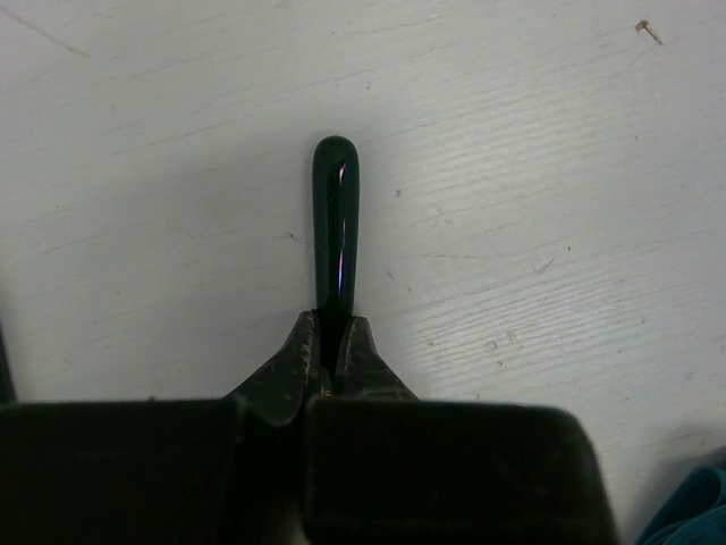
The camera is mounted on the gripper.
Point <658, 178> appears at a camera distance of 14.0 cm.
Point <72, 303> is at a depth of 15.2 cm.
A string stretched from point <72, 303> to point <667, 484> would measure 22.2 cm.
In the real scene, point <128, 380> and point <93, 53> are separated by 10.8 cm, point to point.
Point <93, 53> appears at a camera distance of 13.6 cm.
